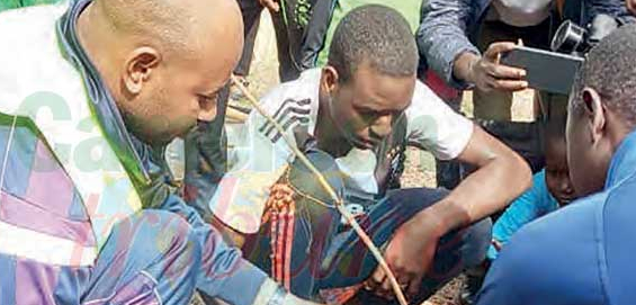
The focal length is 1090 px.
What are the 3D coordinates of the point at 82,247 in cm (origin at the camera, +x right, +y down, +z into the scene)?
(-35, 14, 160)

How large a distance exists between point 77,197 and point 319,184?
1418 millimetres

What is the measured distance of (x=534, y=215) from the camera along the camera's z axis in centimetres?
345

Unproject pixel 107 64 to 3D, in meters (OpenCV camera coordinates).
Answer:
(-0.34, -0.14, 1.73)

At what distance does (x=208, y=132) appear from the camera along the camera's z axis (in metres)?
3.68

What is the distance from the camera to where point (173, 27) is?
1.71 metres

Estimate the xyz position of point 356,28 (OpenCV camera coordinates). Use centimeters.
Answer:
(10, -33, 297)

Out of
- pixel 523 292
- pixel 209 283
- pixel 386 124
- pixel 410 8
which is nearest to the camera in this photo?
pixel 523 292

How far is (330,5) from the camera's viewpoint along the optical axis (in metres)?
4.06

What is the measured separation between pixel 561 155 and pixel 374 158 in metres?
0.57

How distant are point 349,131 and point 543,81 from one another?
627 millimetres

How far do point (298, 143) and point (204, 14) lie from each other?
1.33 metres

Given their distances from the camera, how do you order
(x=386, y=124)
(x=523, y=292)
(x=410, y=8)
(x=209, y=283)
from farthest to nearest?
(x=410, y=8)
(x=386, y=124)
(x=209, y=283)
(x=523, y=292)

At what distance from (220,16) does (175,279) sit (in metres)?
0.56

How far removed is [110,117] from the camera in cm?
172

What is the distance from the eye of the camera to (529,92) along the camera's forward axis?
19.3 feet

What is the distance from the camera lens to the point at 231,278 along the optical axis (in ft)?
7.60

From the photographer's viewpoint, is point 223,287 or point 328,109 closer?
point 223,287

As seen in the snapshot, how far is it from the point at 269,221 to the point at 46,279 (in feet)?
4.62

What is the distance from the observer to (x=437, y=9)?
3.57 meters

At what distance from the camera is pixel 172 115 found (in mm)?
1792

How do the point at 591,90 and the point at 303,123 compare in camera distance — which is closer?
the point at 591,90

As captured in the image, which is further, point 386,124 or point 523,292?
point 386,124
